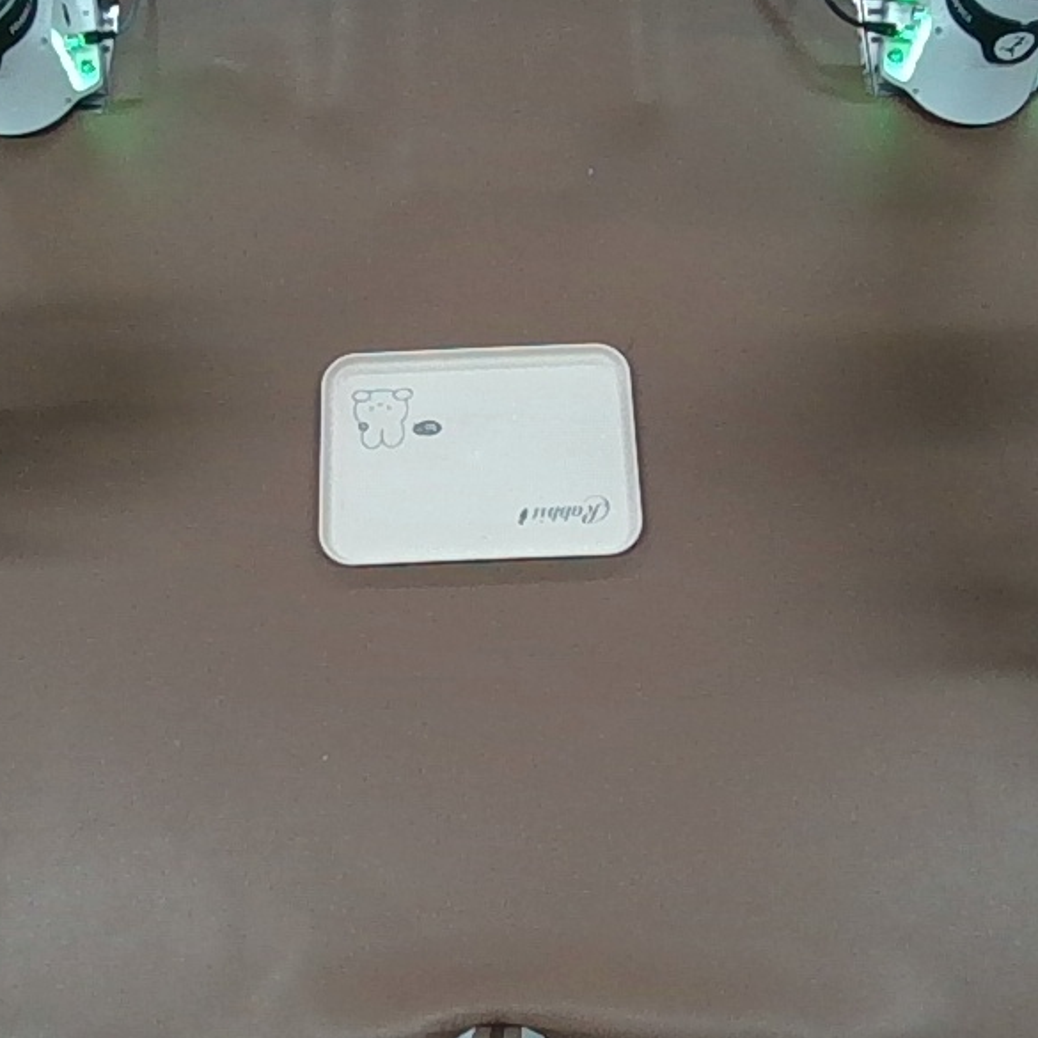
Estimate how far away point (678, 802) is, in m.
1.02
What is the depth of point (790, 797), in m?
1.02
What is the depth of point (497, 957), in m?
0.98
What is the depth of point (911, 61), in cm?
125.3
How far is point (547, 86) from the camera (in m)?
1.29
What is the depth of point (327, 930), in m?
0.99
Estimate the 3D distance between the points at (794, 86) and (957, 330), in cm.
33.7
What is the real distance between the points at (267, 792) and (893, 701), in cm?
56.5
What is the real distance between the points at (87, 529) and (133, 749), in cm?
21.8
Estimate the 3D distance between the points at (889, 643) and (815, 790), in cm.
15.3
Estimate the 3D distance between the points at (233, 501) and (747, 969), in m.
0.62
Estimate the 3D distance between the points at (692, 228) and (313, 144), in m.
0.42
